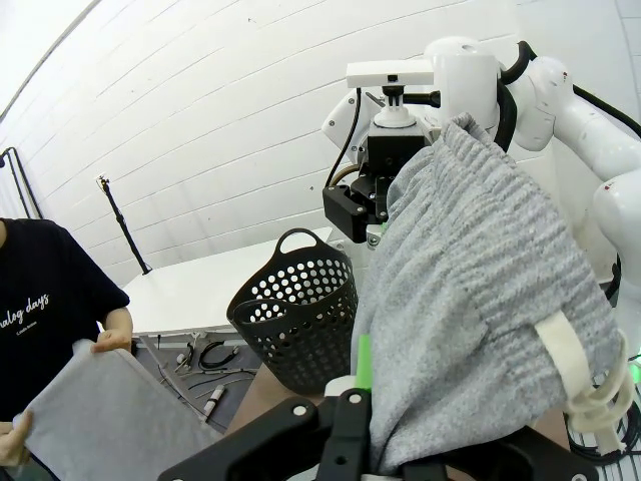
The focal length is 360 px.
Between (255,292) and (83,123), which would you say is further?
(83,123)

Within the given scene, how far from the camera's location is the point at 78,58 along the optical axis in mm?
1621

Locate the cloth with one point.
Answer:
(471, 301)

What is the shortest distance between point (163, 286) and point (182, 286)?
0.468 ft

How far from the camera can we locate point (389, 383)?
0.092 m

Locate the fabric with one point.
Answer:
[100, 411]

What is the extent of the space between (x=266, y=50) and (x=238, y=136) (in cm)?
44.5

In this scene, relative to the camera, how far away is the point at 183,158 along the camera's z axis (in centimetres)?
181.9

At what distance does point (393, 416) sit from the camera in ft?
0.267

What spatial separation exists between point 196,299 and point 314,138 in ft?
2.911

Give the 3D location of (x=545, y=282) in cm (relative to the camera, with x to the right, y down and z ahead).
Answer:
(5.5, 0.9, 7.6)

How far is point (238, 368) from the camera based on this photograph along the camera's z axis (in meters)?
2.115

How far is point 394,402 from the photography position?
0.083 metres

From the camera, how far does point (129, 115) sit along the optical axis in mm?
1750

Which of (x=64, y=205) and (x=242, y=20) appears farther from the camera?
(x=64, y=205)

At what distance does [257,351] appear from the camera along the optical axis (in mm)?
595

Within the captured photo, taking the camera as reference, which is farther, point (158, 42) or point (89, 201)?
point (89, 201)

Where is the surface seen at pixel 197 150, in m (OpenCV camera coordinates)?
(-0.637, -0.491, 1.780)

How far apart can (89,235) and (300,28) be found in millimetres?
2064
